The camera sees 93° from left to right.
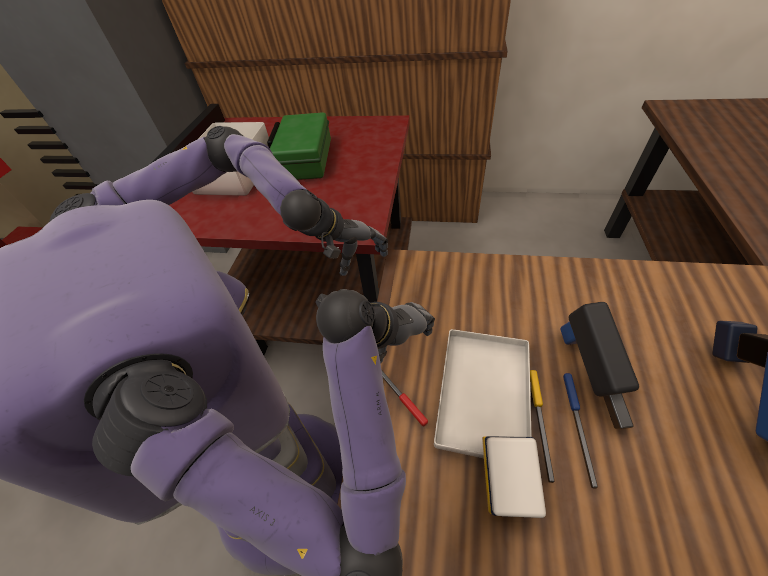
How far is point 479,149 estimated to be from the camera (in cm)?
218.1

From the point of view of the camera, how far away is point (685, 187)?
2573 millimetres

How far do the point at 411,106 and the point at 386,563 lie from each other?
2.118 m

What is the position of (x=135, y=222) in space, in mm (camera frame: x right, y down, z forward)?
(-431, -114, 631)

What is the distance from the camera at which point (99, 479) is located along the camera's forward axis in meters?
0.527

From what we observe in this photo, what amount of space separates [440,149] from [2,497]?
9.146ft

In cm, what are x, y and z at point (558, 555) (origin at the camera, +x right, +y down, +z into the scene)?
(31.7, 48.7, 66.2)

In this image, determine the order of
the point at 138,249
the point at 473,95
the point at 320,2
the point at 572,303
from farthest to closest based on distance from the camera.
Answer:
1. the point at 473,95
2. the point at 320,2
3. the point at 572,303
4. the point at 138,249

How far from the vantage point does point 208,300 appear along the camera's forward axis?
1.711 feet

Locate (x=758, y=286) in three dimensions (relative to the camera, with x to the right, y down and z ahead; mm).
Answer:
(1037, -4, 1009)

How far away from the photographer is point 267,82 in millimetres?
2059

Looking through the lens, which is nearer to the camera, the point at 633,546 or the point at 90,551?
the point at 633,546

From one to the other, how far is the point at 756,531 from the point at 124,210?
50.69 inches

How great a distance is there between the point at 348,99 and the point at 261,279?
3.707 feet

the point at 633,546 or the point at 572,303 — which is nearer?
the point at 633,546

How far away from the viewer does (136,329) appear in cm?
47.1

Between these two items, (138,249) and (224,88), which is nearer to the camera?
(138,249)

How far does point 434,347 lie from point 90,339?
2.357 ft

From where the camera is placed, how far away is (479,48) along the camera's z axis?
178.9cm

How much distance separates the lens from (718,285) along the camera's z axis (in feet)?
3.351

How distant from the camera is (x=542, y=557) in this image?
66.2cm

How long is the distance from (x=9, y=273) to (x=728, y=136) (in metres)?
2.427

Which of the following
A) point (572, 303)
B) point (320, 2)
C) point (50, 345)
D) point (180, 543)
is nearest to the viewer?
point (50, 345)
